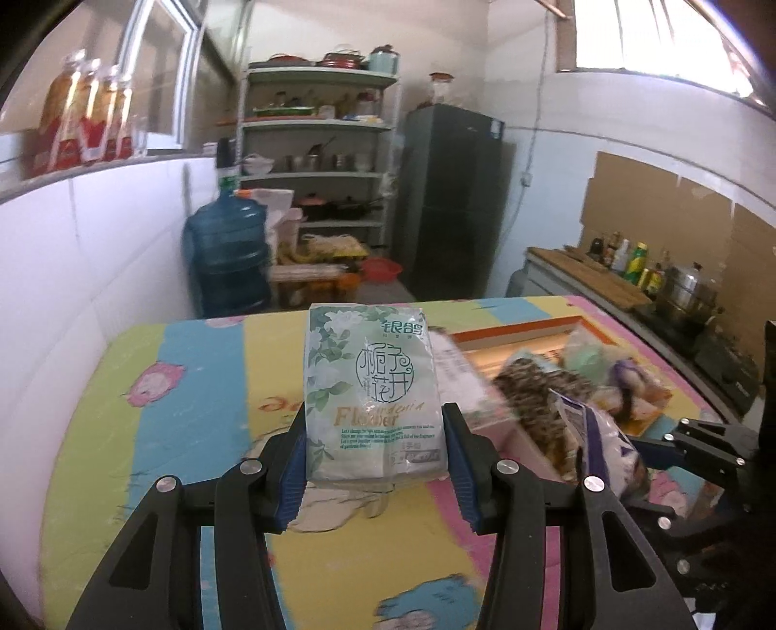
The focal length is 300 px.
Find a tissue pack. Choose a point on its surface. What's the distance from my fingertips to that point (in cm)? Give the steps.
Where the fingertips would meet: pixel (382, 409), depth ≈ 13.1 cm
Tissue pack: pixel (373, 393), depth ≈ 10.8 cm
Forward = object depth − fingertip depth = 10.8 − 13.1 = -2.3 cm
Right of the fingertips ≈ -0.3 cm
Down from the fingertips ≈ -1.2 cm
Total distance = √(forward² + right² + down²) = √((-2.3)² + (-0.3)² + (-1.2)²) = 2.6 cm
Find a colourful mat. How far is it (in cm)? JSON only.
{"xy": [193, 387], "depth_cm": 27.8}
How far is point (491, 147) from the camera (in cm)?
166.3
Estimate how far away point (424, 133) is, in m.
1.65
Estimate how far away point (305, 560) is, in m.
0.16
